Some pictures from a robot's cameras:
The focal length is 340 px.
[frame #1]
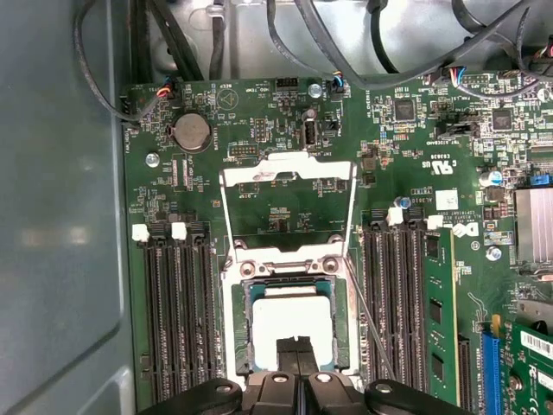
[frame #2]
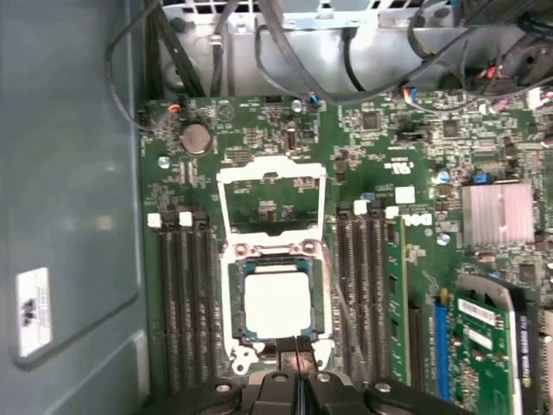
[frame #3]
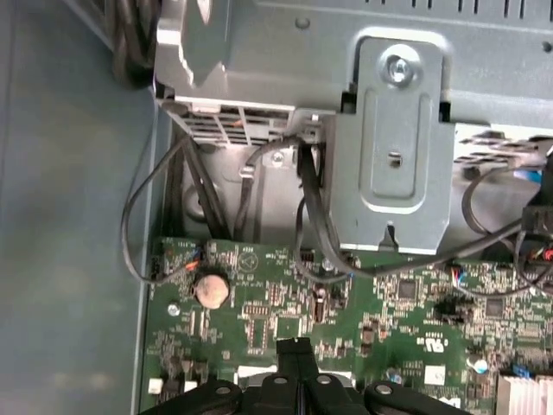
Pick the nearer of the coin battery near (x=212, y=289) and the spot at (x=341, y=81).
spot at (x=341, y=81)
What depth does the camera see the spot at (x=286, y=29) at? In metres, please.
0.135
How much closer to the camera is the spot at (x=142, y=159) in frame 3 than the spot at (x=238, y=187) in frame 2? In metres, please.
0.050
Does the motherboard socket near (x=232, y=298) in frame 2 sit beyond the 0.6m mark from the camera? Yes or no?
no
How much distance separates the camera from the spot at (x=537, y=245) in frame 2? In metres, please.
0.243
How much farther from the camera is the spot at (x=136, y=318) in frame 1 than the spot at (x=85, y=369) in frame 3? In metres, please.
0.045
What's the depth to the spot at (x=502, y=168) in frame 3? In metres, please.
0.218
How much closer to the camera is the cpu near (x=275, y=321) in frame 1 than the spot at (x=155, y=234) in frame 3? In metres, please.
0.028
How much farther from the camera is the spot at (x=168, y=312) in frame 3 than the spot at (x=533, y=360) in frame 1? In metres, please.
0.049
